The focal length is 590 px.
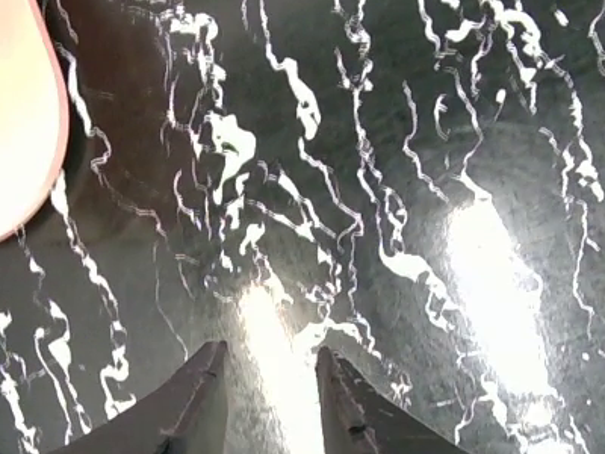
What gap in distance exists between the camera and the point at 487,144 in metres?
0.39

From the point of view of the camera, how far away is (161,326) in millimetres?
395

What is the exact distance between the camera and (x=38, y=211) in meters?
0.40

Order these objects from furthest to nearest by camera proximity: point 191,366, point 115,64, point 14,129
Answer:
point 115,64 → point 14,129 → point 191,366

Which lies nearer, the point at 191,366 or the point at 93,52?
the point at 191,366

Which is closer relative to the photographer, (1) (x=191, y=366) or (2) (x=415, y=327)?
(1) (x=191, y=366)

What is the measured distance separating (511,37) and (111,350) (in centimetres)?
33.4

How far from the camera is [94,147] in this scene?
1.315ft

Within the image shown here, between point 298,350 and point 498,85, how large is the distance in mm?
213

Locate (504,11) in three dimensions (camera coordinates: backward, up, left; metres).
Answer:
(-0.388, 0.135, -0.127)

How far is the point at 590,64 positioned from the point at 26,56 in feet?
1.17

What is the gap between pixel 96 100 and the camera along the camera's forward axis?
40.2 cm

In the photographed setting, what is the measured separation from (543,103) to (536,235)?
0.08 metres

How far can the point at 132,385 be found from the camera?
1.297ft

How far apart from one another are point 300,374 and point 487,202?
166 mm

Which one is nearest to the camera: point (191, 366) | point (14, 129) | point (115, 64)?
point (191, 366)

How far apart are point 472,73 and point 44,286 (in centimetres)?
31.9

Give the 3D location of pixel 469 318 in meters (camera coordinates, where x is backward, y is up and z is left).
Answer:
(-0.384, -0.060, -0.109)

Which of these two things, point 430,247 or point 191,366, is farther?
point 430,247

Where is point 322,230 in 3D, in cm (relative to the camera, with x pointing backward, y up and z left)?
(-39.1, -0.3, -1.3)

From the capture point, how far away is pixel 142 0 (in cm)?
40.1

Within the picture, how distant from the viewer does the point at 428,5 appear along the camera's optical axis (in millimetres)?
391

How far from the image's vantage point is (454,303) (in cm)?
38.5
